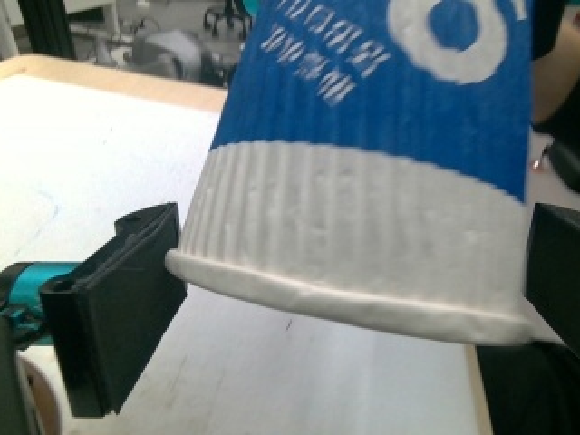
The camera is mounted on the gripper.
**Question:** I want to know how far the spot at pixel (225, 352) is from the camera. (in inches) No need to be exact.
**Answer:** 9 in

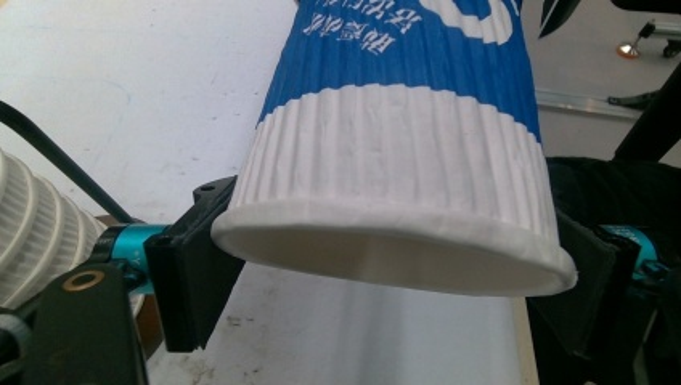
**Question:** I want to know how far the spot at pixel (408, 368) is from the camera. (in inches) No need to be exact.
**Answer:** 7 in

